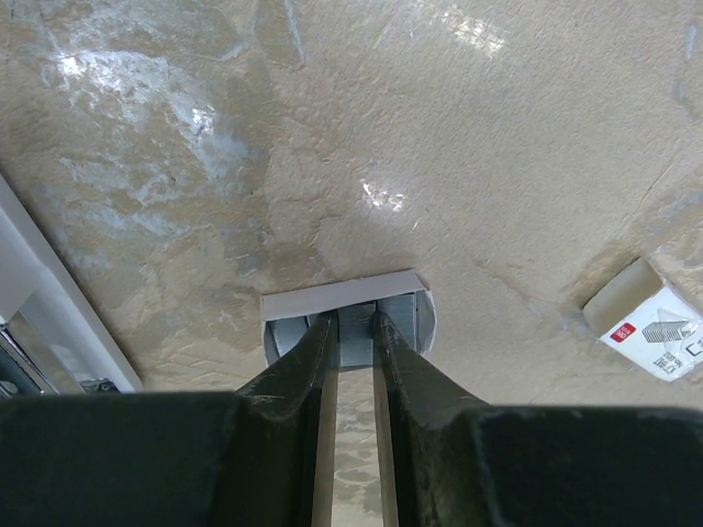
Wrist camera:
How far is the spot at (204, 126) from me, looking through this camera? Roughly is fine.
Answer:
12 centimetres
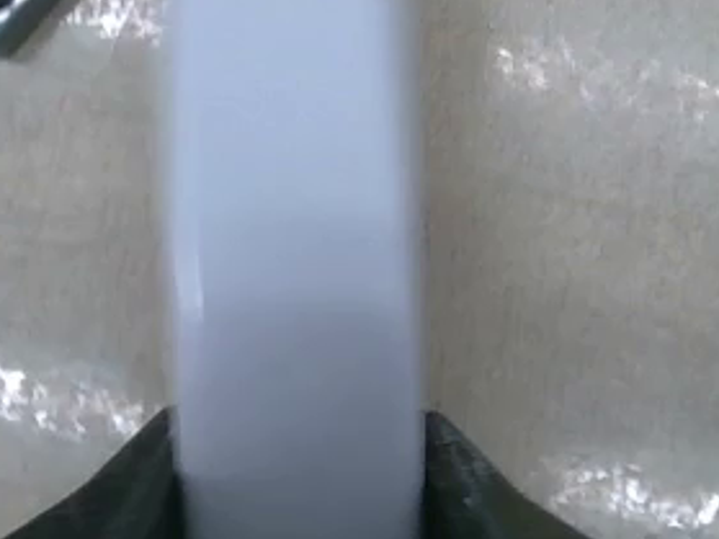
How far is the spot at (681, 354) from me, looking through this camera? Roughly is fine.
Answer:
16 centimetres
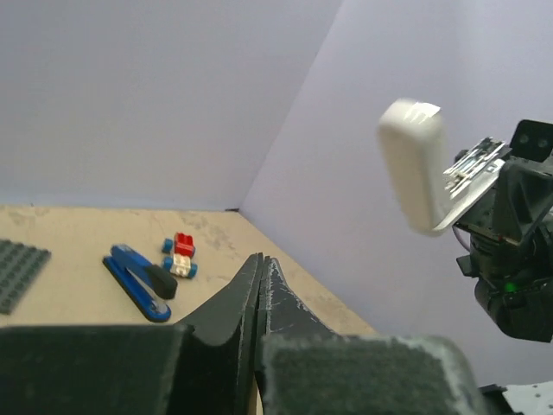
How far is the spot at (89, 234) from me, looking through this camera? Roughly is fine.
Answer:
59 centimetres
